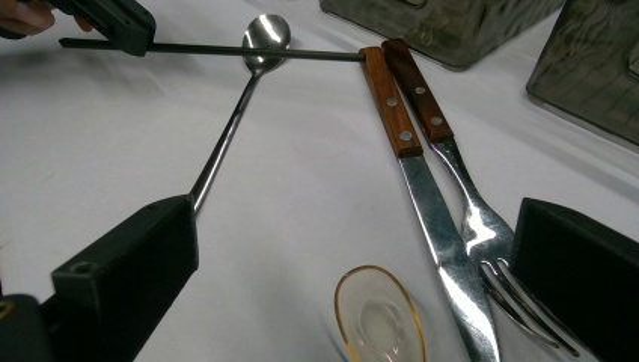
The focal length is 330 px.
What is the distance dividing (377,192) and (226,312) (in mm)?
84

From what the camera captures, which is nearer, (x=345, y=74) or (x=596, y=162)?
(x=596, y=162)

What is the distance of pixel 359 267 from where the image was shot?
0.433ft

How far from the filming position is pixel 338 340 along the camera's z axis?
0.385 feet

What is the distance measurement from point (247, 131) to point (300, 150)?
0.122ft

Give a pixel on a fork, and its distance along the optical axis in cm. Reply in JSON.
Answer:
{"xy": [483, 219], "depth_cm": 13.9}

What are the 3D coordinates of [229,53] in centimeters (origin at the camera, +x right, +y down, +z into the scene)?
(-6.1, -8.8, 22.5)

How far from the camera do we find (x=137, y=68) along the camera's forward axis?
0.842 ft

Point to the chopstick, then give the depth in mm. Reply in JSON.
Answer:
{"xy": [226, 50], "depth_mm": 224}

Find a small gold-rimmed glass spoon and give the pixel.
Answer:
[382,317]

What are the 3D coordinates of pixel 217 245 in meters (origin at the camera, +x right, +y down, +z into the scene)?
(-0.046, 0.029, 0.148)

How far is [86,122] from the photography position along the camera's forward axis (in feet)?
0.720

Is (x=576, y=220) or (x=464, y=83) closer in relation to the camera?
(x=576, y=220)

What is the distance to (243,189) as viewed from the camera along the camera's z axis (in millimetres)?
167

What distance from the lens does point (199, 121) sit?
20.6cm

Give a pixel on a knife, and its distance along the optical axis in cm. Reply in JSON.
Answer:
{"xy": [421, 187], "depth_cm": 15.2}

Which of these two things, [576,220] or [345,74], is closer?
[576,220]

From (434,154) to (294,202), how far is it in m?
0.075

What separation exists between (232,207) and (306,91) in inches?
3.73

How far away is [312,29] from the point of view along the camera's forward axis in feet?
0.866

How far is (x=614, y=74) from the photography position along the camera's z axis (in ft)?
0.489
